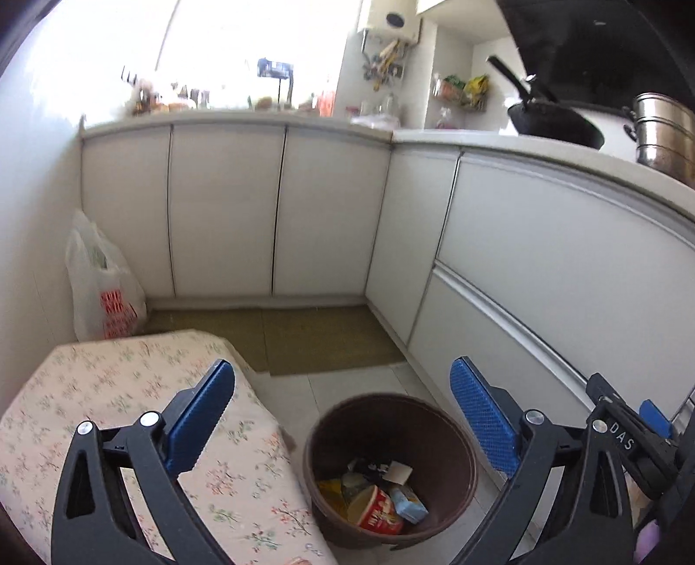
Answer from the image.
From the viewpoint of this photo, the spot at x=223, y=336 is 88.7 centimeters away.
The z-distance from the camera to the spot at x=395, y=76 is 123.7 centimeters.
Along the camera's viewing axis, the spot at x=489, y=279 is 54.9 centimeters out.
